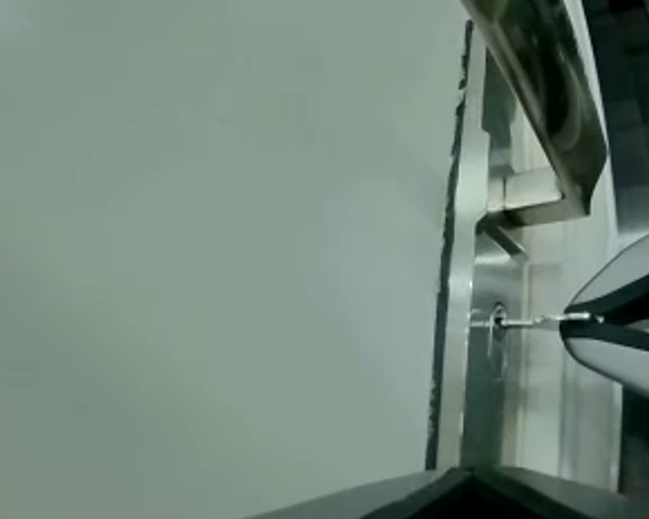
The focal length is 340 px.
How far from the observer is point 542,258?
0.583 ft

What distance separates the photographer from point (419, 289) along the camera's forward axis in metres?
0.130

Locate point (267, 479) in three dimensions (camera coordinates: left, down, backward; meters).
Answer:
(0.018, 0.055, -0.081)

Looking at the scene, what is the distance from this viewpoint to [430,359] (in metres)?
0.128

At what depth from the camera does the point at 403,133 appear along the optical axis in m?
0.137

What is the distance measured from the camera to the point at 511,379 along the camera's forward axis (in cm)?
14.5

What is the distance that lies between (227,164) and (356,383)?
0.238 ft

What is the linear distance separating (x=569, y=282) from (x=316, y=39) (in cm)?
19.3

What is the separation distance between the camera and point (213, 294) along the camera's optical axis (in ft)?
0.275

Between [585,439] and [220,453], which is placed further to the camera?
[585,439]

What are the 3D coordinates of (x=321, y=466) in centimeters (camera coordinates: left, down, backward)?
(0.5, 5.9, -9.1)

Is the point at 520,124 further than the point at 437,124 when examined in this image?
Yes

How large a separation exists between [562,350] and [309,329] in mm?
159

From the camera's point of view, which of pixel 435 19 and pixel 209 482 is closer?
pixel 209 482

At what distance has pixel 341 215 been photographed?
0.364 ft

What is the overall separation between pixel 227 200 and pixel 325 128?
0.138 feet

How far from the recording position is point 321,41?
11.3 cm
